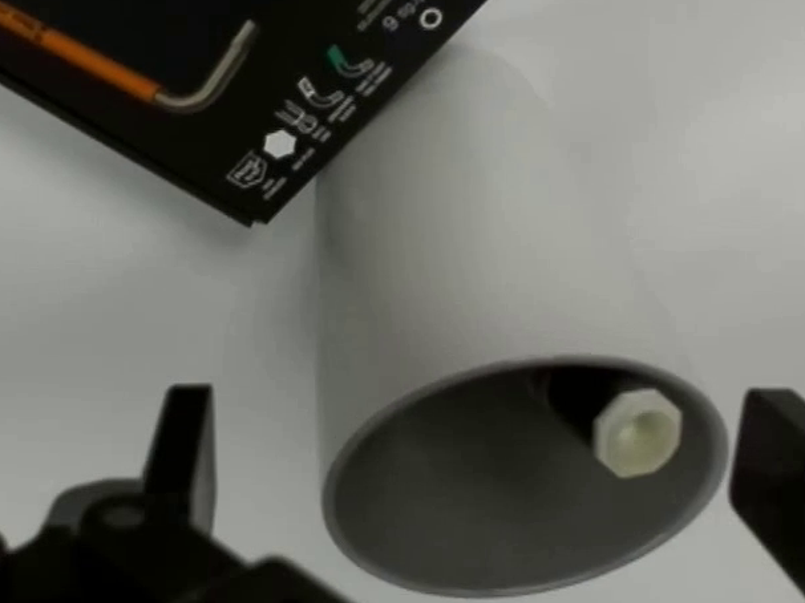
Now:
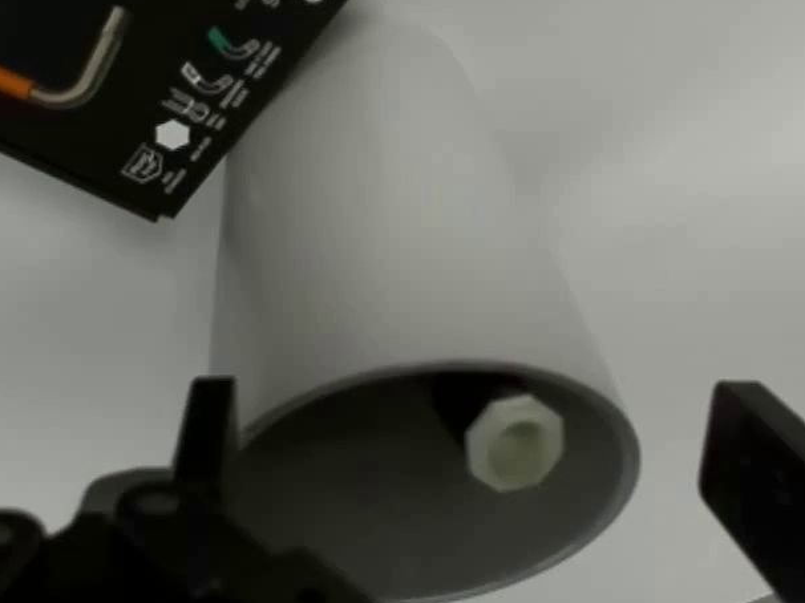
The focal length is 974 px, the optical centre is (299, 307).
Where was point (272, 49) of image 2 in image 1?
[384, 70]
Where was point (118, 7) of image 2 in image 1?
[250, 21]
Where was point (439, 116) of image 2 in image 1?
[534, 141]
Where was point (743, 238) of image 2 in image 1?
[781, 280]
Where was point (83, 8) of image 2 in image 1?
[216, 20]
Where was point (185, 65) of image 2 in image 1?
[302, 79]
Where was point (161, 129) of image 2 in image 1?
[270, 138]
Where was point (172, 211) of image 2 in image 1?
[266, 217]
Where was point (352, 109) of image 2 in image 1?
[456, 129]
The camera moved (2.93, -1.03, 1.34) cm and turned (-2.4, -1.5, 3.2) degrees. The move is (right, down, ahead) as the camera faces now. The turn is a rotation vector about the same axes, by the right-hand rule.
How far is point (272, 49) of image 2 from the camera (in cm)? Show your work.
In image 1: (384, 70)
Lens distortion: small
Corrected for the turn = (384, 70) rotated by (2.4, 1.5, -3.2) degrees = (396, 21)
Shift in x = 396 − 272 = 124 px
Pixels from centre = 396 − 299 = 97 px
Depth = (focal length × move right − pixels from centre × move ahead) / shift = (974 × 2.93 − 97 × 1.34) / 124 = (2853.82 − 129.98) / 124 = 2723.84 / 124 = 22.0 cm
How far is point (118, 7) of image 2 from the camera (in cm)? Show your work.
In image 1: (250, 21)
Lens distortion: small
Corrected for the turn = (250, 21) rotated by (2.4, 1.5, -3.2) degrees = (258, -21)
Shift in x = 258 − 118 = 140 px
Pixels from centre = 258 − 299 = -41 px
Depth = (focal length × move right − pixels from centre × move ahead) / shift = (974 × 2.93 − (-41) × 1.34) / 140 = (2853.82 − (-54.94)) / 140 = 2908.76 / 140 = 20.8 cm
